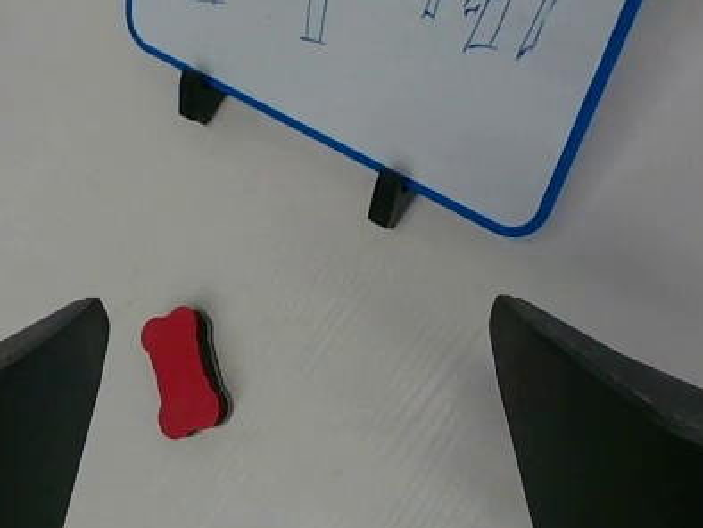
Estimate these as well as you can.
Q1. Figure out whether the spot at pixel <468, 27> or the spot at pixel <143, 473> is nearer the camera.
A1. the spot at pixel <468, 27>

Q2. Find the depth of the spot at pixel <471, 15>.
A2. 318mm

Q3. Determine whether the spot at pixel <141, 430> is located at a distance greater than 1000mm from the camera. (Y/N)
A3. N

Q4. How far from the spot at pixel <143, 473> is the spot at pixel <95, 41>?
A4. 307mm

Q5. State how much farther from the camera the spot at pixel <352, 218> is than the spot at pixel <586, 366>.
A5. 299mm

